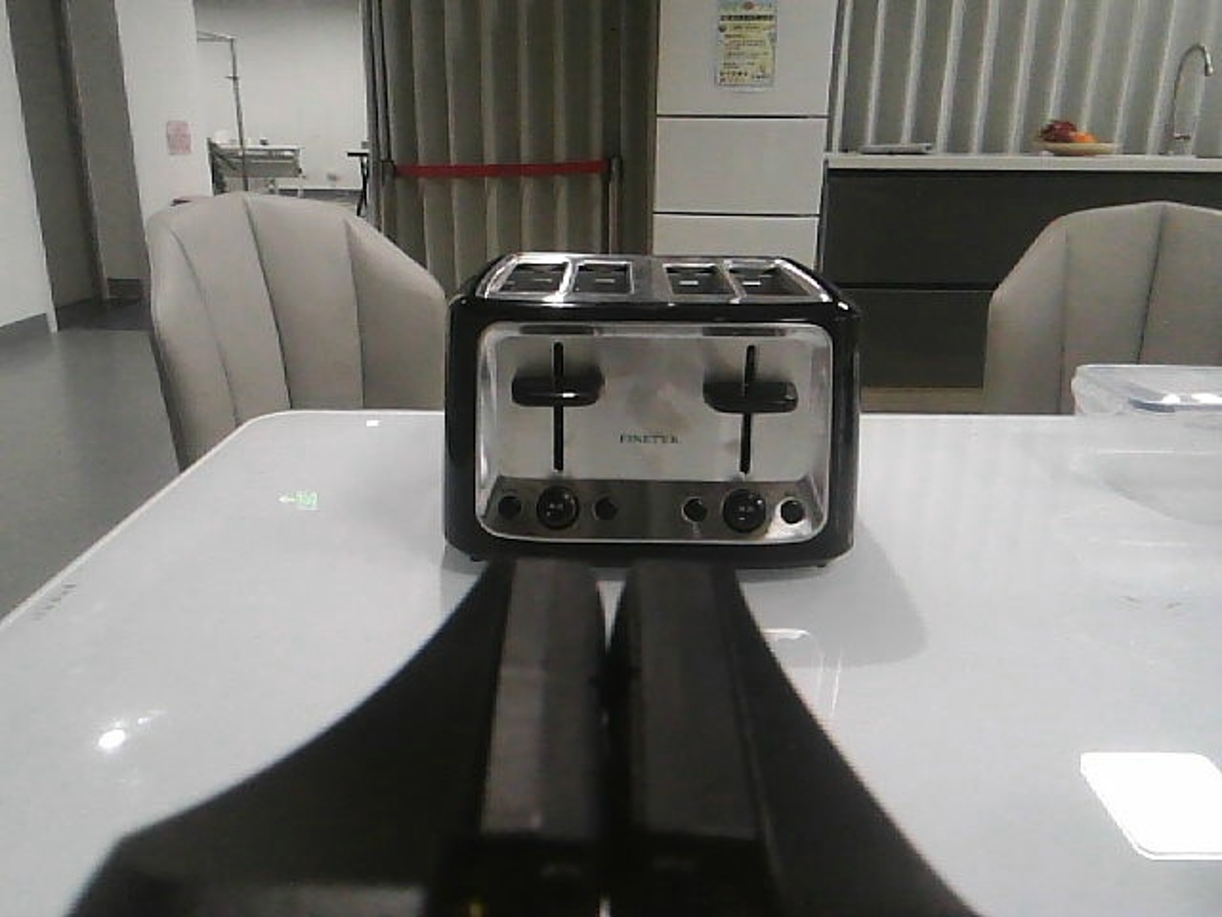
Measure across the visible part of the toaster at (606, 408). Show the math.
Actual size ≈ 25.1 cm
Edges: (445, 405), (857, 413)
Apparent size = sqrt((857 - 445)^2 + (413 - 405)^2) = 412 px
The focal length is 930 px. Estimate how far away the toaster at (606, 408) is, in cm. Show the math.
Distance = focal length * actual size / apparent size = 930 * 25.1 / 412 = 56.7 cm
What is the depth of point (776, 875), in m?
0.07
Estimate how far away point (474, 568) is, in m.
0.60
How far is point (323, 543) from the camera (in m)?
0.64
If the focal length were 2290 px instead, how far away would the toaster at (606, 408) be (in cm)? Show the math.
Distance = focal length * actual size / apparent size = 2290 * 25.1 / 412 = 139.5 cm
